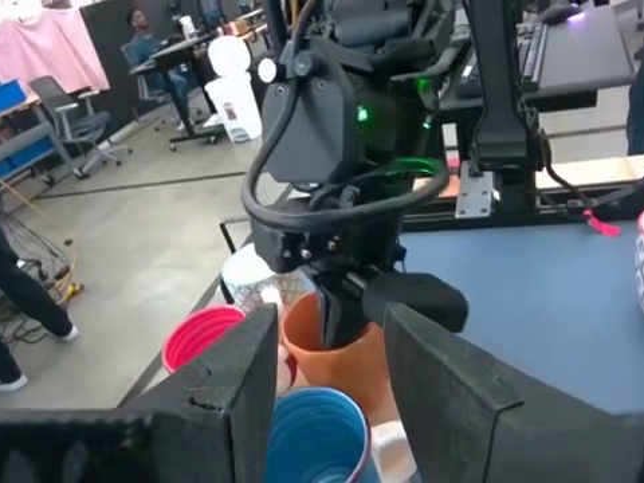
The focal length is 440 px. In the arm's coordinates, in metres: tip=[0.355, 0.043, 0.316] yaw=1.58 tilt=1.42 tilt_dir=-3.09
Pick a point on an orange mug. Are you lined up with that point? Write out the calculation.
Orange mug: pixel (332, 357)
Spot straight below the gripper: below the picture
Offset right in the picture ≈ -0.027 m
Offset up in the picture ≈ 0.174 m
Picture right, in the arm's axes = (cos(yaw), sin(yaw)) = (cos(1.58), sin(1.58)) = (-0.009, 1.000)
Picture up, in the arm's axes = (-sin(yaw), cos(yaw)) = (-1.000, -0.009)
Move = offset right × picture right + offset up × picture up = -0.027 × (-0.009, 1.000) + 0.174 × (-1.000, -0.009) = (-0.174, -0.029) m
Target = tip + move = (0.355, 0.043) + (-0.174, -0.029) = (0.181, 0.014) m
Length of the move = √((-0.174)² + (-0.029)²) = 0.176 m
Lined up (within 0.02 m)? 0.176 ≥ 0.02, so no
